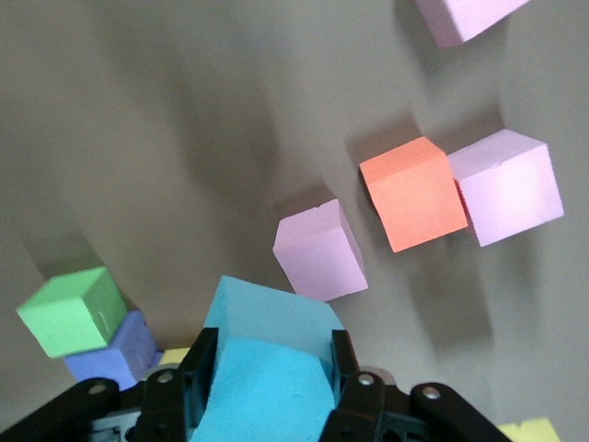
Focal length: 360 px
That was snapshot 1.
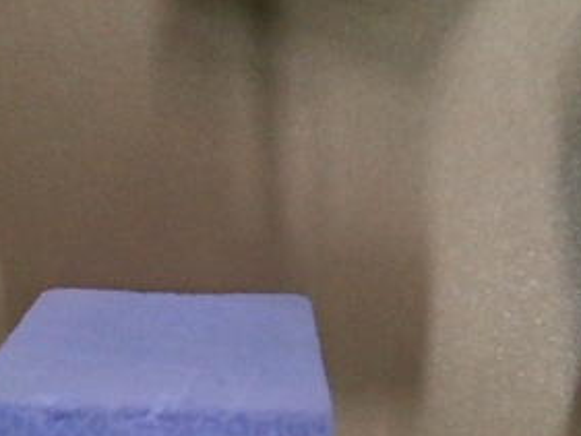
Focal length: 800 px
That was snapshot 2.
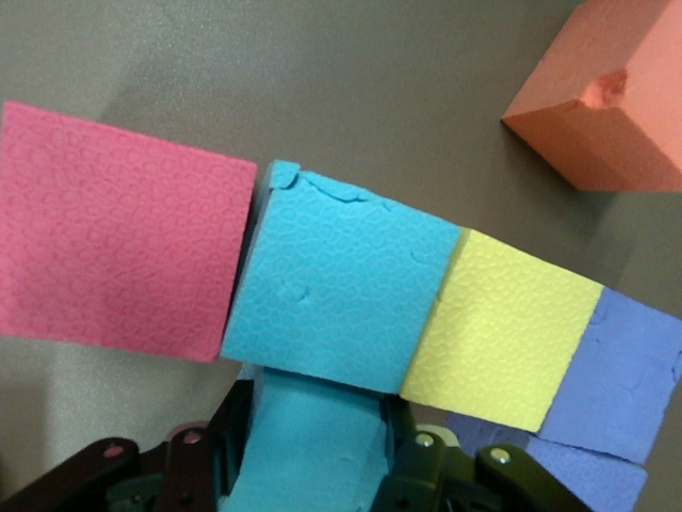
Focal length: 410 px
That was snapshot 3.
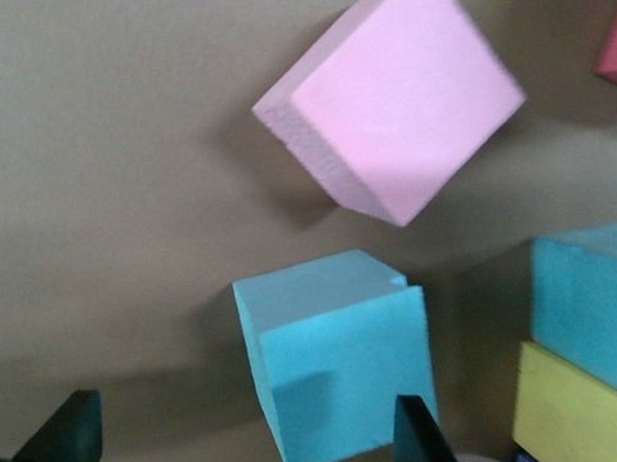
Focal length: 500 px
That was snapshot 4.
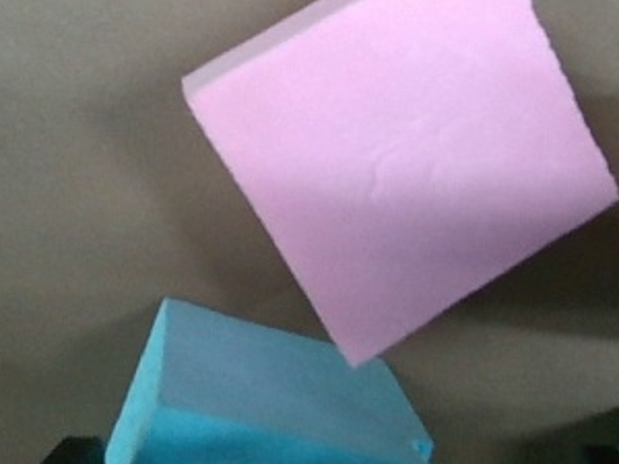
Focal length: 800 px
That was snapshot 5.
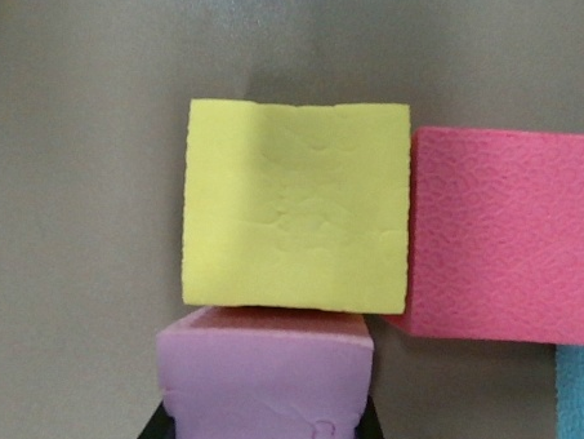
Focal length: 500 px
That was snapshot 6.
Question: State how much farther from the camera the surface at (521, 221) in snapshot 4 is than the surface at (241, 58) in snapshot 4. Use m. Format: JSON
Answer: {"estimate_m": 0.055}

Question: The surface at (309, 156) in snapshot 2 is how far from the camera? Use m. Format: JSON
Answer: {"estimate_m": 0.170}

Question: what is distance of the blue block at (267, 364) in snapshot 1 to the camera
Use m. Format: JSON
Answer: {"estimate_m": 0.132}

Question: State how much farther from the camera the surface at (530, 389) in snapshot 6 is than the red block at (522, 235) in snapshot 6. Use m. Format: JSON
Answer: {"estimate_m": 0.053}

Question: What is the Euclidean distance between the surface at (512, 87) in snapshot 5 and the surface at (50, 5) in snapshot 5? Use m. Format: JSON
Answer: {"estimate_m": 0.107}

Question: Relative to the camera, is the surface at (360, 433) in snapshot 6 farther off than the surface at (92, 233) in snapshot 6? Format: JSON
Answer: {"estimate": false}

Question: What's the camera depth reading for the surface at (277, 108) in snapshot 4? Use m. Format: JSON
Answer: {"estimate_m": 0.173}

